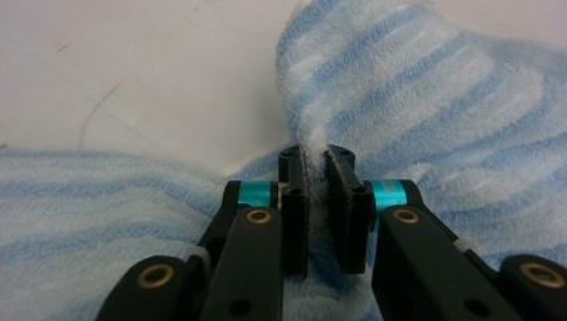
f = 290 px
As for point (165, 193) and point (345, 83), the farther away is point (345, 83).
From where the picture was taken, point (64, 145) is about twelve centimetres away.
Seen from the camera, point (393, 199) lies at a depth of eight centimetres.
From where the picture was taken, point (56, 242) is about nine centimetres away.
